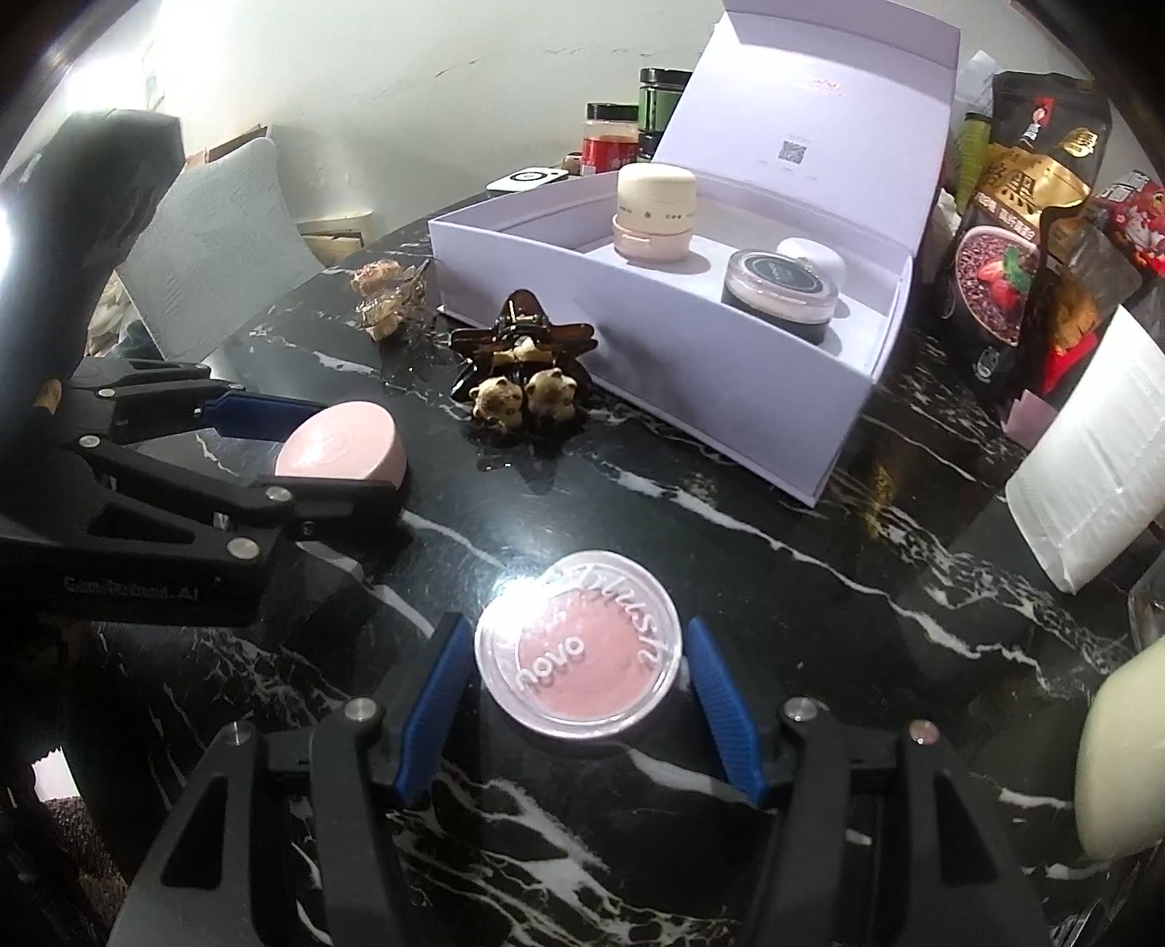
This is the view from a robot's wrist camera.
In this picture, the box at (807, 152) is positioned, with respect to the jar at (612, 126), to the right.
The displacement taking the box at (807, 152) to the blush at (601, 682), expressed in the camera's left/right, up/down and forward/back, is 6.5 in left, 12.2 in down and 4.6 in back.
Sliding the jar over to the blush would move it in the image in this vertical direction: down.
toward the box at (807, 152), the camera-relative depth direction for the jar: closer
